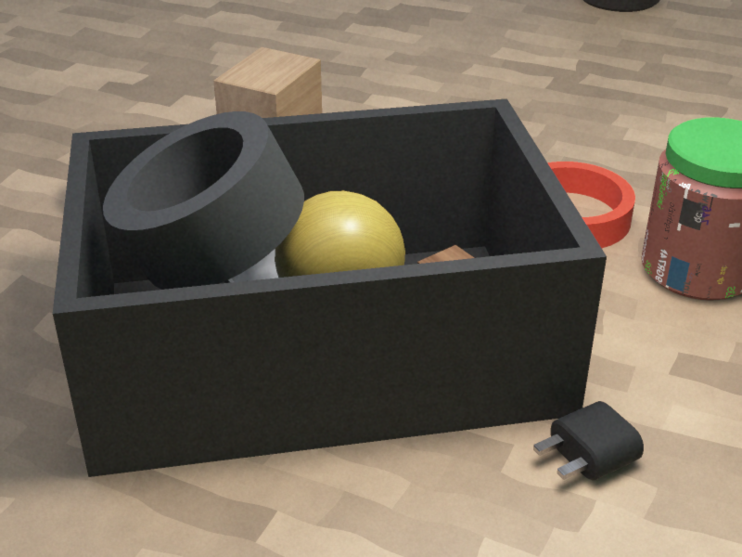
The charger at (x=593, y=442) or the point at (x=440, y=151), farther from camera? the point at (x=440, y=151)
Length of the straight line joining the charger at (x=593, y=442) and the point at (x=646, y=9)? 29.2 inches
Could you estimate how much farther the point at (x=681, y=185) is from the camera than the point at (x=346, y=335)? 4.9 inches
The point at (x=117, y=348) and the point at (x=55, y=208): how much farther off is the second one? 11.4 inches
